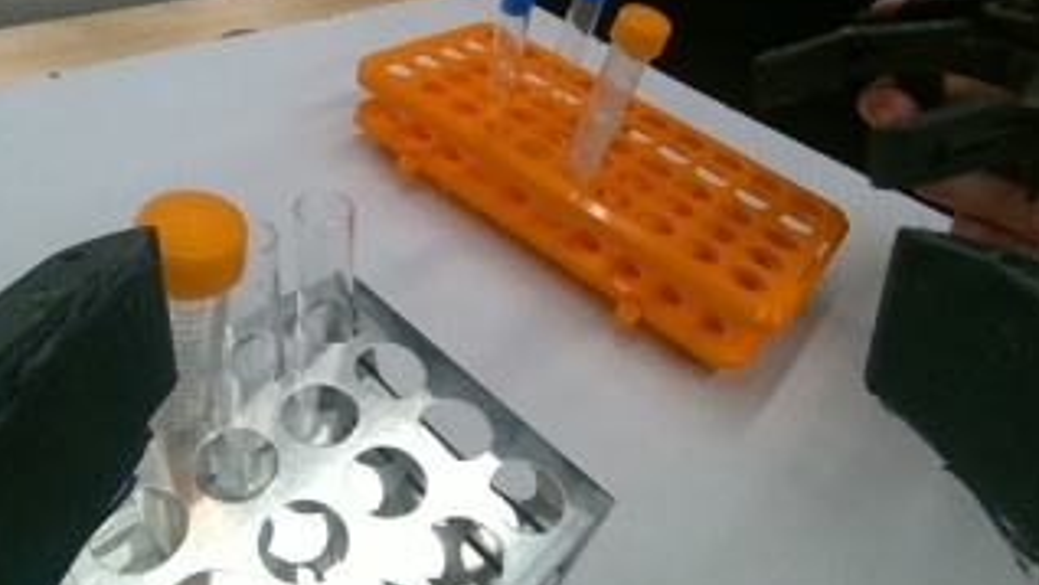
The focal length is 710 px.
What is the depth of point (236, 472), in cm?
15.6
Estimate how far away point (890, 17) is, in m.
0.306
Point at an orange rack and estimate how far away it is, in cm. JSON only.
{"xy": [700, 240], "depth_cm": 31.2}
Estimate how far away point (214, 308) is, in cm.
14.2
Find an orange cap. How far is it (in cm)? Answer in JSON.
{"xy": [197, 220], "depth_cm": 13.5}
